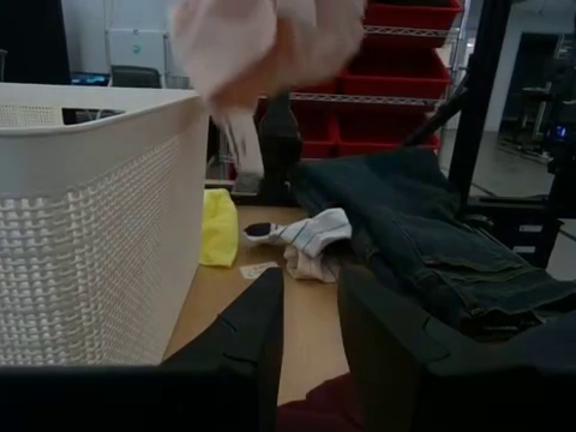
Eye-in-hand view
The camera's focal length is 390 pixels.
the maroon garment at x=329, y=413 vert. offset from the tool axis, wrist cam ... down by 173 mm
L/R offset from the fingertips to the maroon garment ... right by 25 mm
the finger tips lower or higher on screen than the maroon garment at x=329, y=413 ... higher
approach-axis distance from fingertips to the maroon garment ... 119 mm
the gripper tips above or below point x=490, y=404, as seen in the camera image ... above
